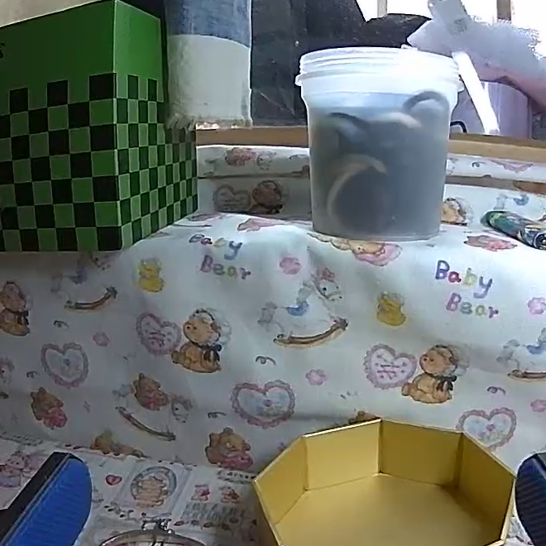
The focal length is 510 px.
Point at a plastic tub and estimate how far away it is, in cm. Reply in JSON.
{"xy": [376, 107], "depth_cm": 24.9}
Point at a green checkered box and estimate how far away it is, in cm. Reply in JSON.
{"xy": [36, 137], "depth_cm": 23.3}
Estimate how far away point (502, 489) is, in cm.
23.0
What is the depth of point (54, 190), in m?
0.242
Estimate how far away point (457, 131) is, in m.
0.421
